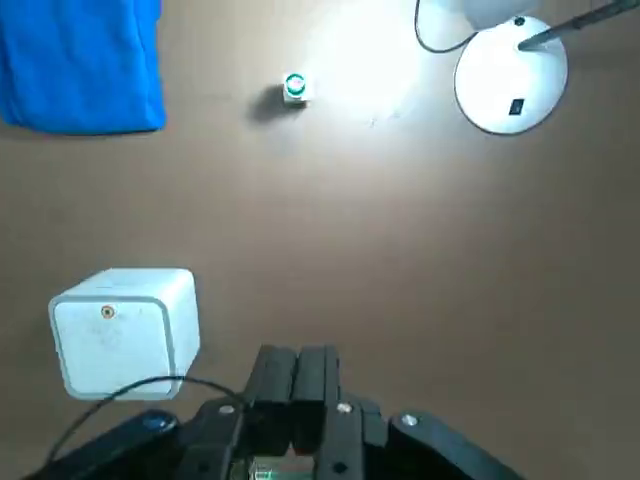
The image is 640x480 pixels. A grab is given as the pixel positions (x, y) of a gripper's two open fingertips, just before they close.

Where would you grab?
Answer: [[297, 67], [298, 109]]

